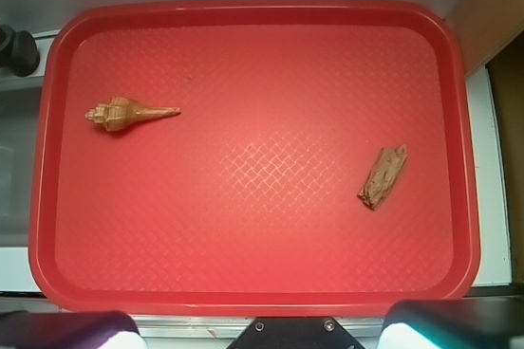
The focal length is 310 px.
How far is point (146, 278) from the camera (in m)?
0.292
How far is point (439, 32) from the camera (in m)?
0.299
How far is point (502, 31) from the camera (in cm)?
24.3
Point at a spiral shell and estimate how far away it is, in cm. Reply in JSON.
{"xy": [126, 113], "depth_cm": 29.0}
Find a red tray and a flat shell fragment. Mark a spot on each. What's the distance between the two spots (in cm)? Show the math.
Red tray: at (248, 304), depth ≈ 27.6 cm
Flat shell fragment: at (383, 175), depth ≈ 28.7 cm
Gap across the image ≈ 17.0 cm
Depth gap = 28.7 - 27.6 = 1.1 cm
Total distance = √(gap across the image² + depth gap²) = √(17.0² + 1.1²) = 17.0 cm
